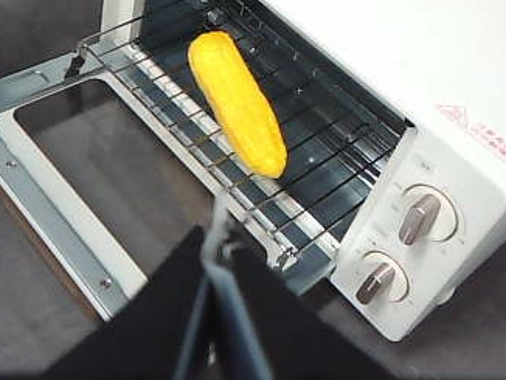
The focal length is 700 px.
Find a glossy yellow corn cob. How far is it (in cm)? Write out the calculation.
Pixel: (242, 110)
Edges: (216, 119), (261, 93)
Span in pixels = sqrt((261 - 216)^2 + (119 - 93)^2) = 52 px
Physical span ≈ 3.8 cm
Depth = focal length * physical span / span in pixels = 700 * 3.8 / 52 = 51.2 cm
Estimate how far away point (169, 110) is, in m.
0.59
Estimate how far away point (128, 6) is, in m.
0.60
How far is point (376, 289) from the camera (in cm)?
46.8
